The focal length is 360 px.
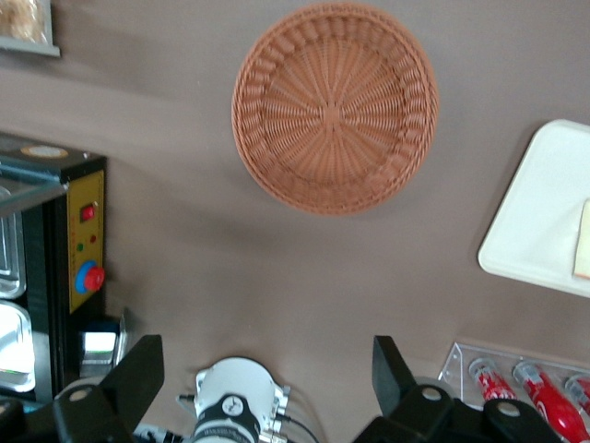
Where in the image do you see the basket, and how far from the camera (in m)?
[334, 109], 0.546 m

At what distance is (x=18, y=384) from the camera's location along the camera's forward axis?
684mm

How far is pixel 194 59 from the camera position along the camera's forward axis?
547 millimetres

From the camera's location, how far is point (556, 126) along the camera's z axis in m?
0.541

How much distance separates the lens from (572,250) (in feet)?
2.001

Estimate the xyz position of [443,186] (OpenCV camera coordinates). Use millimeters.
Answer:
(242, -65, 589)

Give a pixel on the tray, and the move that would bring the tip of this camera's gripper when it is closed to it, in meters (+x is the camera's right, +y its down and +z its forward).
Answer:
[544, 221], offset (0.426, -0.060, 0.432)

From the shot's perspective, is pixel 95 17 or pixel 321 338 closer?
pixel 95 17

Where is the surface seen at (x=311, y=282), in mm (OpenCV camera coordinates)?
(25, 105, 670)

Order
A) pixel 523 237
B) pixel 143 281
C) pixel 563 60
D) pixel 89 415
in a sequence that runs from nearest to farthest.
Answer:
pixel 89 415, pixel 563 60, pixel 523 237, pixel 143 281

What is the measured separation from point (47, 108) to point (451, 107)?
652 millimetres

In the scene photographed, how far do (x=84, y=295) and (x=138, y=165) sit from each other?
251 millimetres

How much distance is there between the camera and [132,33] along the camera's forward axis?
54.1 cm

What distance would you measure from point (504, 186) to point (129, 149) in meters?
0.628

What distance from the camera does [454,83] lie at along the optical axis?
20.99 inches

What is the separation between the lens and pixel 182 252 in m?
0.667

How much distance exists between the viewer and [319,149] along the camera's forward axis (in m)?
0.570

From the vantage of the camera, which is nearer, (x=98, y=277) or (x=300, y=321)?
(x=98, y=277)

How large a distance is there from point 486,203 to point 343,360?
1.328 ft
